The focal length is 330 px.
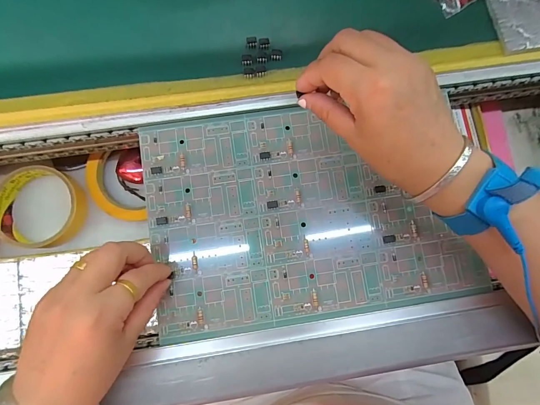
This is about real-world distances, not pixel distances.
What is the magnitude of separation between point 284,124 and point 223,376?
0.714ft

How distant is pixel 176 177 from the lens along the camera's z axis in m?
0.289

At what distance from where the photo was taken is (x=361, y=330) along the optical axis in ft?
0.874

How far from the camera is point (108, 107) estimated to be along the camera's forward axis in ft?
0.931

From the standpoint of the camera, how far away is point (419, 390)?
40.1 centimetres

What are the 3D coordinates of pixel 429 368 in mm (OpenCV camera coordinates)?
(207, 214, 424)

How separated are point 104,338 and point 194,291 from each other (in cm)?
8.5

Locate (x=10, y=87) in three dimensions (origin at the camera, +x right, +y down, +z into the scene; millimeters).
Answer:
(-246, -109, 310)

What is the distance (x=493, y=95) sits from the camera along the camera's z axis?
1.128 ft

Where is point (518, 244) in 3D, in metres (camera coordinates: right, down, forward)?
(0.152, 0.026, 0.200)

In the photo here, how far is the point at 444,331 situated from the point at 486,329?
0.117 ft

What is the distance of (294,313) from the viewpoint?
0.276m

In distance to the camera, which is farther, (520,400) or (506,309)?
(520,400)

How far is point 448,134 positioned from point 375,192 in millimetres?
93

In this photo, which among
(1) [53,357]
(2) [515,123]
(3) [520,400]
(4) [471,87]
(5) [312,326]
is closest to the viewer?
(1) [53,357]

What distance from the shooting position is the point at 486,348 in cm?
26.8

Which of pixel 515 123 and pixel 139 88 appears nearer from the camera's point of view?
pixel 139 88

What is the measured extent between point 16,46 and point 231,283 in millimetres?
303

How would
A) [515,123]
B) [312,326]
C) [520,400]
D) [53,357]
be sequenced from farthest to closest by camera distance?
[520,400]
[515,123]
[312,326]
[53,357]

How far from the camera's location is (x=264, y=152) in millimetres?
291

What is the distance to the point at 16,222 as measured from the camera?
0.356 meters

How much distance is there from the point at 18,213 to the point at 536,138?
624 millimetres

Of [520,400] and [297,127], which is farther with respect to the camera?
[520,400]
